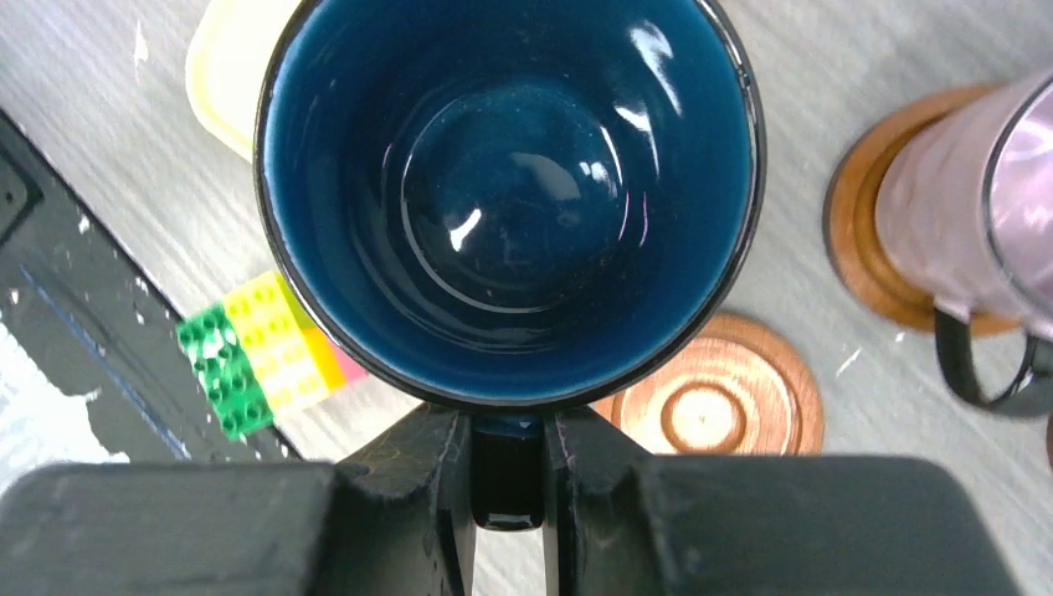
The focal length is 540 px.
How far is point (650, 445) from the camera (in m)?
0.273
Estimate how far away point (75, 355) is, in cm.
35.1
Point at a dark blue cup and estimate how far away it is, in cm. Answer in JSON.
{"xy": [509, 145], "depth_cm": 14.1}
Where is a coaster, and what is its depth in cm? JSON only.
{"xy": [883, 291], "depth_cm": 24.2}
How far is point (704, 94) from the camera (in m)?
0.103
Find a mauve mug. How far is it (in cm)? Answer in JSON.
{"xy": [962, 216], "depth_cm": 16.9}
